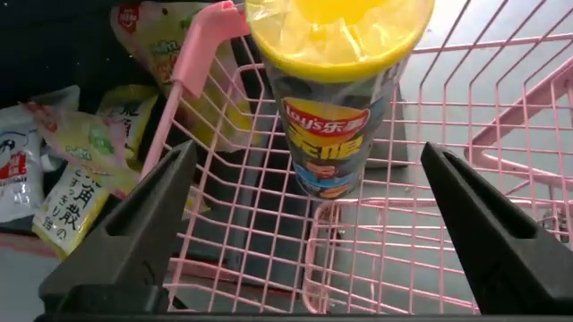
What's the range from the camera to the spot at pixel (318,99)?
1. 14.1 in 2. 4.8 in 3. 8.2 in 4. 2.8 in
2. 4.8 in
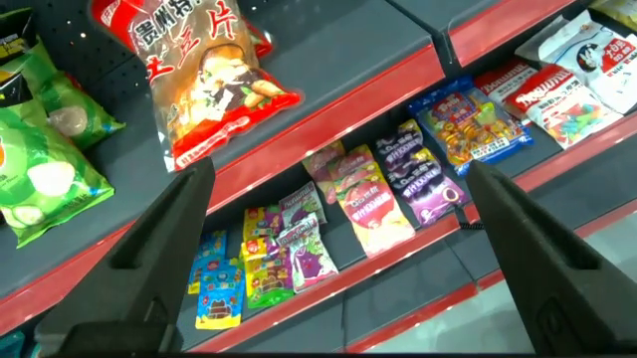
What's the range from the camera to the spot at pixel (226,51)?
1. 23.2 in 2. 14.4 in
2. 14.4 in
